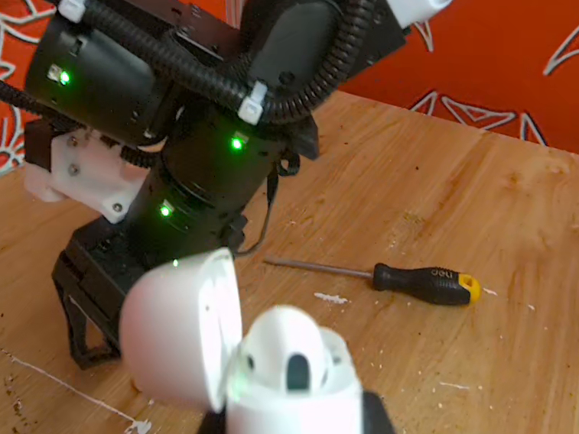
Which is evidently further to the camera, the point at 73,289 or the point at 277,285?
the point at 277,285

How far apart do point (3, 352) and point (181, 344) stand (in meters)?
0.40

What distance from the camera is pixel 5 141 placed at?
635mm

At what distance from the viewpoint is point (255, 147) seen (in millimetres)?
247

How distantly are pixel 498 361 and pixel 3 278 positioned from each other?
0.42 meters

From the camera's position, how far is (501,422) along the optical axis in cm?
37.5

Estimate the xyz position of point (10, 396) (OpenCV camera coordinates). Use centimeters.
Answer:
(-19.8, 11.5, 38.9)

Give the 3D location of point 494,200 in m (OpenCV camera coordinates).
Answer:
(0.226, -0.021, 0.570)

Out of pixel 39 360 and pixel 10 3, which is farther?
pixel 10 3

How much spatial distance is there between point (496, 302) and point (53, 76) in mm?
386

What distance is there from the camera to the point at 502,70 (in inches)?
28.46

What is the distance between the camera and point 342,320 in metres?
0.44

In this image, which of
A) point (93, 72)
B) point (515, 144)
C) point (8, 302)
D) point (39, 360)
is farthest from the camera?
point (515, 144)

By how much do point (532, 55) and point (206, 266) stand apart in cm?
72.9

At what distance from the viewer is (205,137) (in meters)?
0.25

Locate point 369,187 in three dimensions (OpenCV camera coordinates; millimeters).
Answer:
(92, -36, 592)

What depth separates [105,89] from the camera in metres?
0.23

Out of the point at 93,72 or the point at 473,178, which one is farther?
the point at 473,178

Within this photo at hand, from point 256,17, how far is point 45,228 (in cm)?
40.4

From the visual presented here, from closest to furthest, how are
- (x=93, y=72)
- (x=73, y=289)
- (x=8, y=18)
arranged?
(x=93, y=72) → (x=73, y=289) → (x=8, y=18)

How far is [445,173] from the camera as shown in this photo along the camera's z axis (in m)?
0.61

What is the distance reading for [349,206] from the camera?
0.56 metres

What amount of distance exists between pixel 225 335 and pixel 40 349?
0.39 meters
